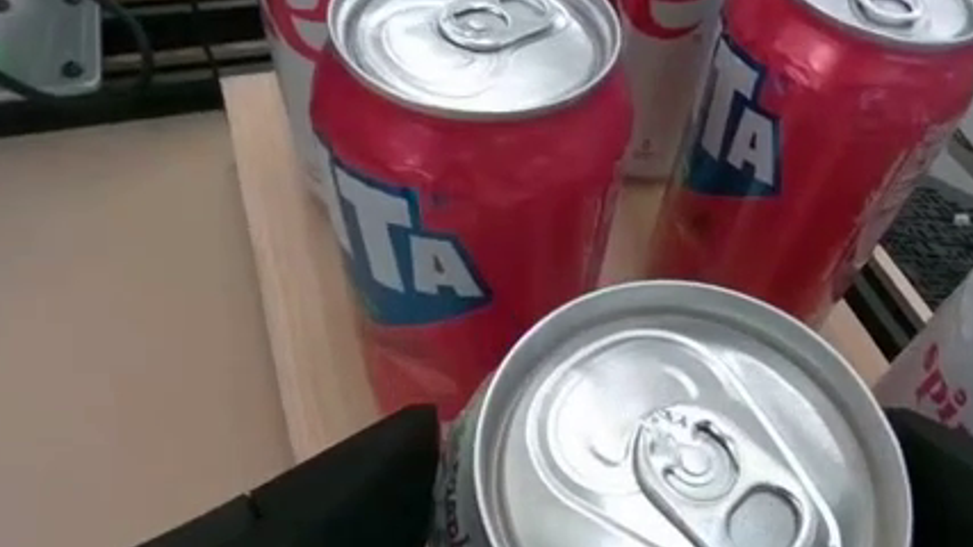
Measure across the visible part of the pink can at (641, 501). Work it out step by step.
Real size: about 5.9 cm
Edge pixels: (434, 501), (912, 501)
Size in pixels = 912 - 434 = 478 px
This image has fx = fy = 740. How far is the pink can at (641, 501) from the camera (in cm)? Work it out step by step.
Depth = focal length * real size / size in pixels = 740 * 5.9 / 478 = 9.1 cm
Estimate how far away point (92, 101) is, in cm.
32.7
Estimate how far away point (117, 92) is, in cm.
32.9
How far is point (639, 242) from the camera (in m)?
0.28
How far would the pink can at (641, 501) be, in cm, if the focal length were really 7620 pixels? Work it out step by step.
Depth = focal length * real size / size in pixels = 7620 * 5.9 / 478 = 94.1 cm
